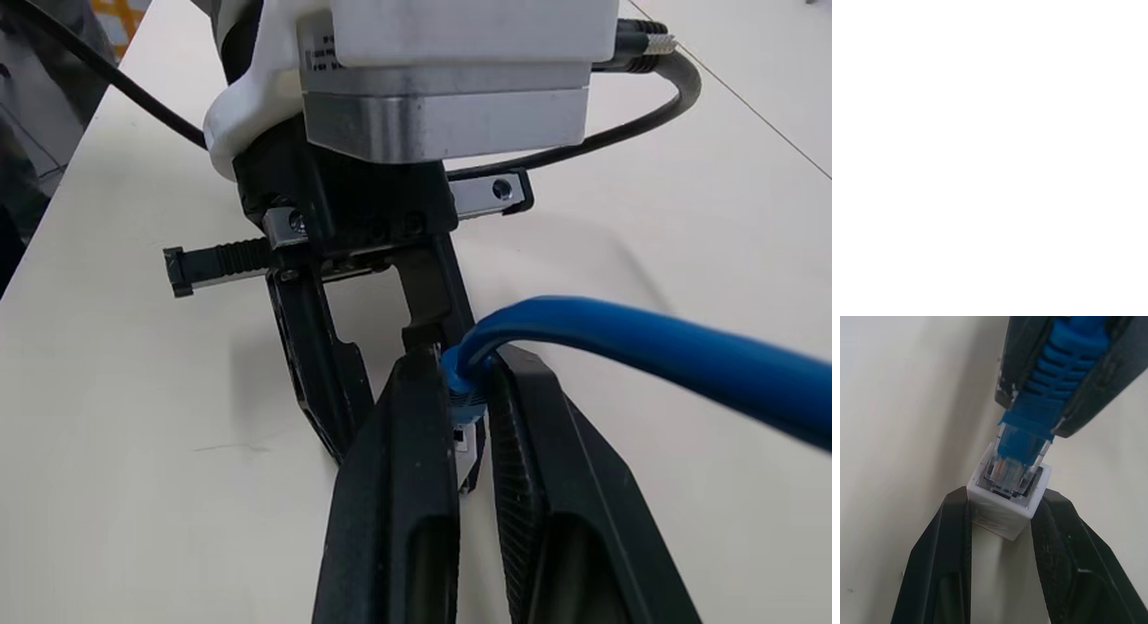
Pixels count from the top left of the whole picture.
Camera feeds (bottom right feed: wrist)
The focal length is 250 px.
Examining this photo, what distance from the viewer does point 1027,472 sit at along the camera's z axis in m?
0.07

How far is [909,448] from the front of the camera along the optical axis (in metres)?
0.11

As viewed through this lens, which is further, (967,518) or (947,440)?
(947,440)

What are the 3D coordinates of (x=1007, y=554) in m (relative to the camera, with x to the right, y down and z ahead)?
(0.005, 0.033, 0.097)

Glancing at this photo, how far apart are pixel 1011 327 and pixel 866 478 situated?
0.08 m

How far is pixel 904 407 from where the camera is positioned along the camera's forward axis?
4.72 inches

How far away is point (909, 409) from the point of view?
0.12m

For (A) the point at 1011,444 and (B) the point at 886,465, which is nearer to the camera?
(A) the point at 1011,444

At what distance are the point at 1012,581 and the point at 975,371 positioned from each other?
107 millimetres

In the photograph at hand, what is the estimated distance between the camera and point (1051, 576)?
0.229ft

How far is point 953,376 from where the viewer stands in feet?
0.44

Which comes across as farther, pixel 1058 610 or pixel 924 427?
pixel 924 427

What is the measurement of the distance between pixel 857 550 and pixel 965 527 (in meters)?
0.05

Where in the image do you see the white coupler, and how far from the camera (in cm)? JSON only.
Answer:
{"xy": [1008, 499], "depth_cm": 7.7}

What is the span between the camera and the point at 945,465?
112 mm

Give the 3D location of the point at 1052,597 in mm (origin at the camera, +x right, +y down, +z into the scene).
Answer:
(16, 35, 70)

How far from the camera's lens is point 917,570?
6.0cm
